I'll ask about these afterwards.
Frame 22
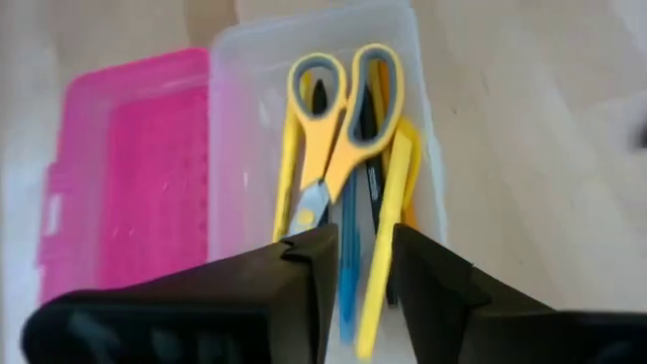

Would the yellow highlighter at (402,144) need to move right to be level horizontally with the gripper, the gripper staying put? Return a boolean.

False

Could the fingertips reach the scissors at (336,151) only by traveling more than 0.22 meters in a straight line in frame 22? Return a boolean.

False

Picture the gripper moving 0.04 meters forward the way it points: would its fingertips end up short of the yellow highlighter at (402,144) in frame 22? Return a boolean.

True

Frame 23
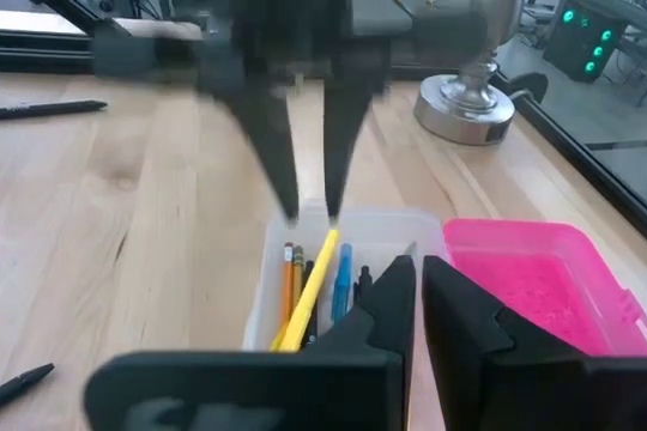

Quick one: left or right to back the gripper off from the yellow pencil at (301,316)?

right

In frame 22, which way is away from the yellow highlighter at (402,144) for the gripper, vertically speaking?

down

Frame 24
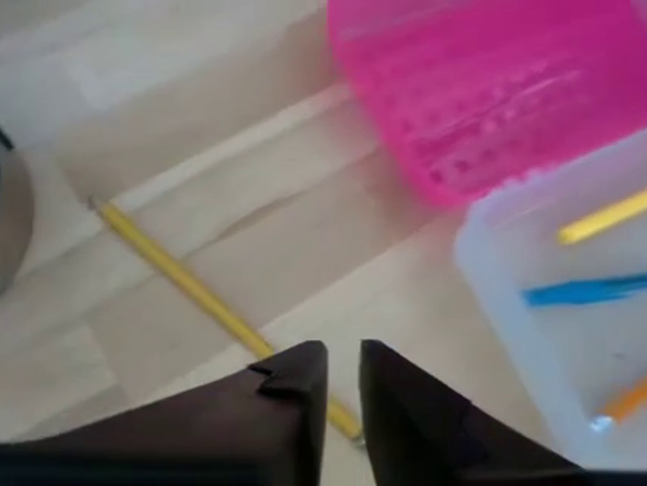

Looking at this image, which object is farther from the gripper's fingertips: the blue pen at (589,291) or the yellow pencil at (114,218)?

blue pen

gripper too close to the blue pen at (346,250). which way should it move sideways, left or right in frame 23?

right

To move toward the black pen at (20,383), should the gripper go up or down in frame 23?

down

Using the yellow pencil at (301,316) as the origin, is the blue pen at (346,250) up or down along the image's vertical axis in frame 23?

up

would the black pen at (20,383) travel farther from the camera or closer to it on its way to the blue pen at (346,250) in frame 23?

farther

